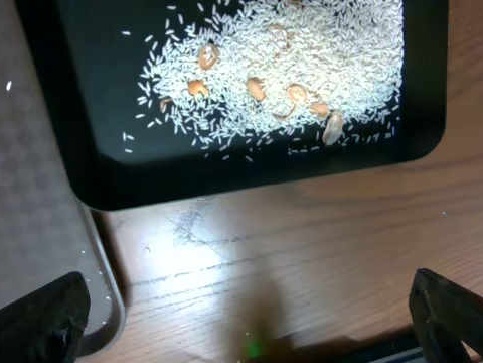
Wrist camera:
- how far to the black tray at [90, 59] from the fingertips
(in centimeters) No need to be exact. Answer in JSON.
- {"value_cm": 22}
